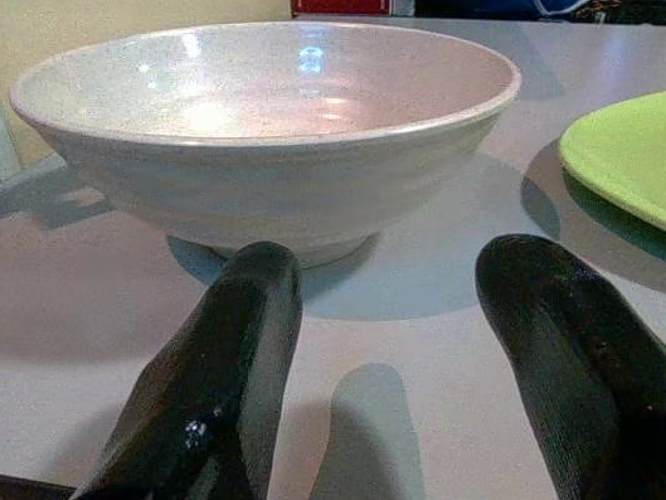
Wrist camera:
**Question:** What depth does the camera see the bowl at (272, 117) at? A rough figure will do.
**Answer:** ~23 cm.

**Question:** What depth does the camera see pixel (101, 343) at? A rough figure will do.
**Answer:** ~16 cm.

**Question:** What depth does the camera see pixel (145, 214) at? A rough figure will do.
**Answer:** ~14 cm.

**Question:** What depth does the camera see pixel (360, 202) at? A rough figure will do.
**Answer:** ~13 cm.

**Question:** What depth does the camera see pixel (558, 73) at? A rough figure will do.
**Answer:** ~43 cm.

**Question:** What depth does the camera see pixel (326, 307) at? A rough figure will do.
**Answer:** ~17 cm.

